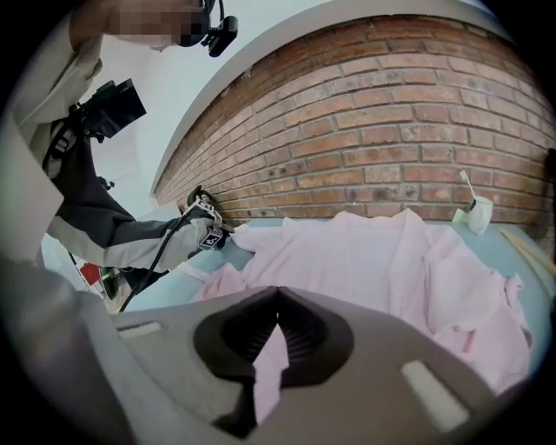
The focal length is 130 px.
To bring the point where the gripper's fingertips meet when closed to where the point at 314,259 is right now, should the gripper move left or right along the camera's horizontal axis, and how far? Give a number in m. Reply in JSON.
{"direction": "right", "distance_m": 0.087}

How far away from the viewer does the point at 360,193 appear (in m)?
0.387

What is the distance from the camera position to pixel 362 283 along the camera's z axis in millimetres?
190

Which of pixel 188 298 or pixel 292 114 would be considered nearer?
pixel 188 298

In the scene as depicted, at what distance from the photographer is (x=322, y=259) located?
27.3 centimetres

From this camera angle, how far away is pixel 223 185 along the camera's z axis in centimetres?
75.5

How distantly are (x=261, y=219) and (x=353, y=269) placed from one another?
505 mm

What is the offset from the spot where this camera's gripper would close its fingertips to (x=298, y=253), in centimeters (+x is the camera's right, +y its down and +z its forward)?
(5.4, 2.3, 20.4)

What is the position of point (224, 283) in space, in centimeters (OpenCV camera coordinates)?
(-10.0, 11.4, 21.8)

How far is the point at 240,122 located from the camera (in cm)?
50.6

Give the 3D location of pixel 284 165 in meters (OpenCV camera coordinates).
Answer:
(0.022, -0.223, 0.493)

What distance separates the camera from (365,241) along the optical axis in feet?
0.954

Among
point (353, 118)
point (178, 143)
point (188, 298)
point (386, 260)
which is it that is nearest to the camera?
point (386, 260)

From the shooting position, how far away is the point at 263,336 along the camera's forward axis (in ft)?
0.296

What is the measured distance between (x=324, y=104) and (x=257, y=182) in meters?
0.419

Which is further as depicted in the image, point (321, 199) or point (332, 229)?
point (321, 199)

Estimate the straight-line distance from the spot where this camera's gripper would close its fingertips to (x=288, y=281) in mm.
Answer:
149

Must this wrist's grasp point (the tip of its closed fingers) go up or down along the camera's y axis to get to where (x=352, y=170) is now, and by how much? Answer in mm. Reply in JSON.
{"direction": "up", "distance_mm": 217}

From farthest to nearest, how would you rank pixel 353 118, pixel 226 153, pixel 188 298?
pixel 226 153, pixel 353 118, pixel 188 298

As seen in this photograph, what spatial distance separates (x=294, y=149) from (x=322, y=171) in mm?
132

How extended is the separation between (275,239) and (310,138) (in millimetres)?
361

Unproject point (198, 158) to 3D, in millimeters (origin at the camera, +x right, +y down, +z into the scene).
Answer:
(-576, -455, 799)

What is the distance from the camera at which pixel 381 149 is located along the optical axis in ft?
0.971

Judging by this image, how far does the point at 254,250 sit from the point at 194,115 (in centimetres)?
82.0

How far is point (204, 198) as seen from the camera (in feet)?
2.841

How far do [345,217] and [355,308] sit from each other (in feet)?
1.245

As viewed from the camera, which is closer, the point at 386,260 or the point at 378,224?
the point at 386,260
